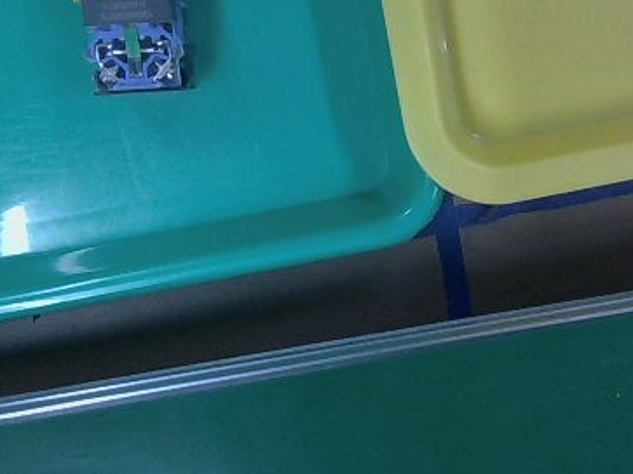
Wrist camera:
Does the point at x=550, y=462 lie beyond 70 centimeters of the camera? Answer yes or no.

No

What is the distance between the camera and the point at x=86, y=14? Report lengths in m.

0.301 meters

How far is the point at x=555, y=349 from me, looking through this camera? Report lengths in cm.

27.6 centimeters

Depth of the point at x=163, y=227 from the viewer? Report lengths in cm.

34.3 centimeters

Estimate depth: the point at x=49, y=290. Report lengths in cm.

32.4 centimeters

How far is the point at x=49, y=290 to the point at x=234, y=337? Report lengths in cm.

7.8 centimeters

